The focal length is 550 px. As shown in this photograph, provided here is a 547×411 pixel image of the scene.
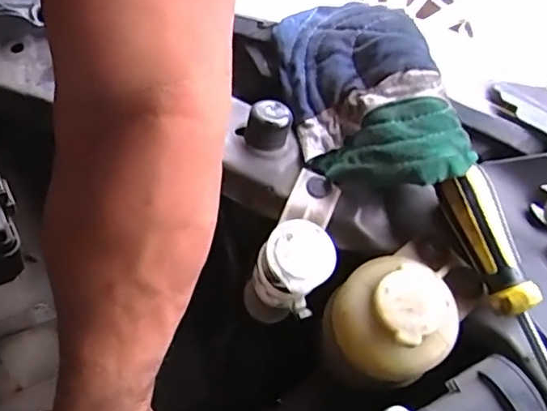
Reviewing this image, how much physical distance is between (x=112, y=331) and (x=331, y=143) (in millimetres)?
191

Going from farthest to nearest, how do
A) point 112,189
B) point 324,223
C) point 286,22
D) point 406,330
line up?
1. point 286,22
2. point 324,223
3. point 406,330
4. point 112,189

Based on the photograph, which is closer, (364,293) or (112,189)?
(112,189)

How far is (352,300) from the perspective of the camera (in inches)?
13.72

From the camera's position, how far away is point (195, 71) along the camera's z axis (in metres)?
0.242

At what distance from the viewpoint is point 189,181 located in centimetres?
26.5

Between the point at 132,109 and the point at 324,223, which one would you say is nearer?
the point at 132,109

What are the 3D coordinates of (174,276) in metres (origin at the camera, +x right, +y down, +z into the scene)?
(-0.055, 0.039, 0.303)

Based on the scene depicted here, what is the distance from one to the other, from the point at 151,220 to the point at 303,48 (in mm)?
203

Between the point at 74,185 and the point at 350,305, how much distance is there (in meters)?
0.180

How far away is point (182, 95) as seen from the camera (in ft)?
0.799

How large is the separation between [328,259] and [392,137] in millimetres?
87

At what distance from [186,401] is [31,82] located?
1.063 feet

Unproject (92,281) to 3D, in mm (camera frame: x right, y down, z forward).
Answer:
(-98, 41, 296)

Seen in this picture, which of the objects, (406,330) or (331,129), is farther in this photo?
(331,129)

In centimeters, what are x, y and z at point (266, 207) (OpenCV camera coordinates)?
(-0.5, 0.1, 38.6)

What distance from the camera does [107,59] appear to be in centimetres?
23.1

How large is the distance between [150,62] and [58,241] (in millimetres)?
133

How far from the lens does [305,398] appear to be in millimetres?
474

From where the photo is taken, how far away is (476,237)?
0.360m

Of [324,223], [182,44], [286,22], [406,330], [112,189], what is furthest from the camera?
[286,22]

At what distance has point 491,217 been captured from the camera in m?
0.361

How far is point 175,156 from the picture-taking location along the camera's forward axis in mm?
255
